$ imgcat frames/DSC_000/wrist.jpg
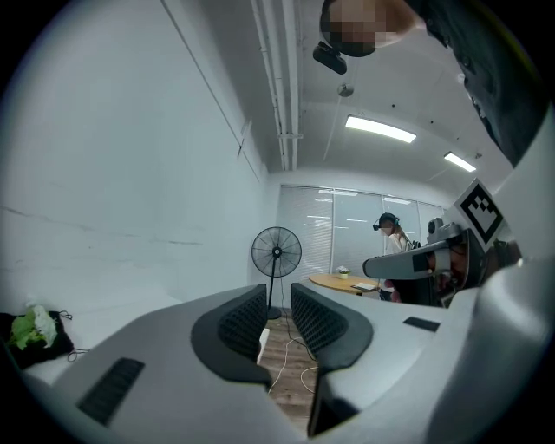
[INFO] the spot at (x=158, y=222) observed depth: 0.53 meters
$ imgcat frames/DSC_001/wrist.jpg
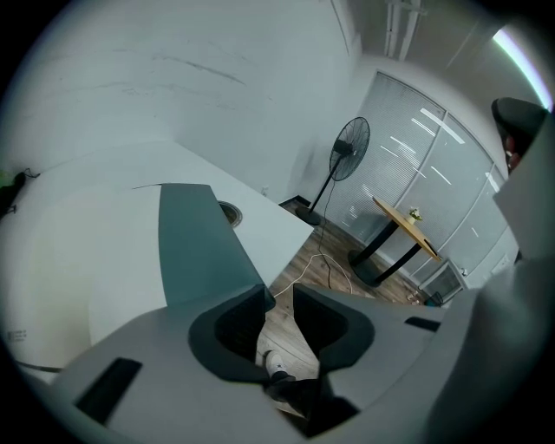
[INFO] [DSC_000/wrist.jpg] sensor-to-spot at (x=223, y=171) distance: 1.07 meters
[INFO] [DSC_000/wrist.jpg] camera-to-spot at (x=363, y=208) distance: 2.37 meters
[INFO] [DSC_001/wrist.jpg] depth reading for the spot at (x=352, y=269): 1.38 meters
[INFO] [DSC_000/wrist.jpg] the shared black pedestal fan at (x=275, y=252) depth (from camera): 2.02 meters
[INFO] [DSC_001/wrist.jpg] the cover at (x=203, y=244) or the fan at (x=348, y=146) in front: the cover
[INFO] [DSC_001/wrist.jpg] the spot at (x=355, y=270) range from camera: 1.34 meters
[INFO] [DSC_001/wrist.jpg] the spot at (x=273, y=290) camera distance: 0.91 meters
